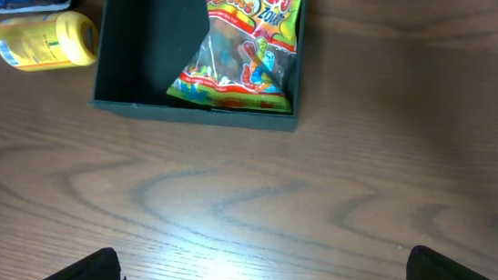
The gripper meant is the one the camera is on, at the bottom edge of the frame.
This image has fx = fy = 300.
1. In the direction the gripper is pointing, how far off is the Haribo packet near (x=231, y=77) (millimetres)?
248 mm more.
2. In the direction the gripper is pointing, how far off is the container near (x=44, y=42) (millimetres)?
263 mm more.
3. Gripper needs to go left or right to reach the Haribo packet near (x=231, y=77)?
I'm going with left.
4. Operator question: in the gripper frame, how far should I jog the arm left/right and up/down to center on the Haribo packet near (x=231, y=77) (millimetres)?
It's 30 mm left and 23 mm up in the gripper's frame.
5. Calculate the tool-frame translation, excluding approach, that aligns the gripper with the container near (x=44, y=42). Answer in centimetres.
The sideways and vertical offset from the gripper's axis to the container near (x=44, y=42) is 23.0 cm left and 5.9 cm up.
